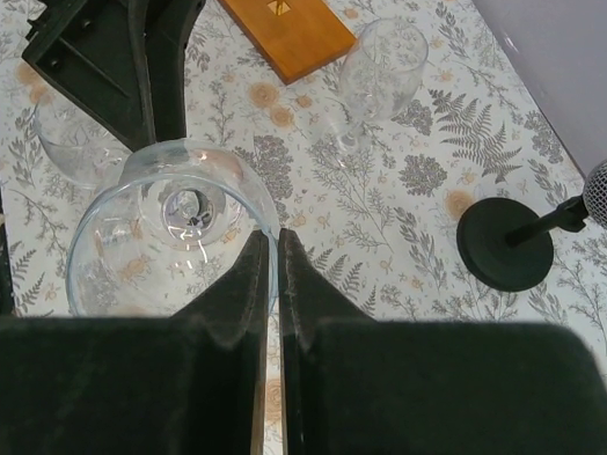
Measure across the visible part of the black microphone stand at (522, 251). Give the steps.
Physical span ≈ 10.4 cm
Edges: (521, 204), (524, 290)
Span in pixels = √((524 - 521)² + (290 - 204)²) = 86 px
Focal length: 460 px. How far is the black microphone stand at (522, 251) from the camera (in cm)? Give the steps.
Depth = focal length × physical span / span in pixels = 460 × 10.4 / 86 = 55.6 cm
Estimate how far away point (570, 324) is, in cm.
51.8
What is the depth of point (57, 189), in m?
0.531
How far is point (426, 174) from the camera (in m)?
0.578
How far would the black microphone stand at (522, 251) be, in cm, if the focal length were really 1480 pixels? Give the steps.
Depth = focal length × physical span / span in pixels = 1480 × 10.4 / 86 = 179.0 cm
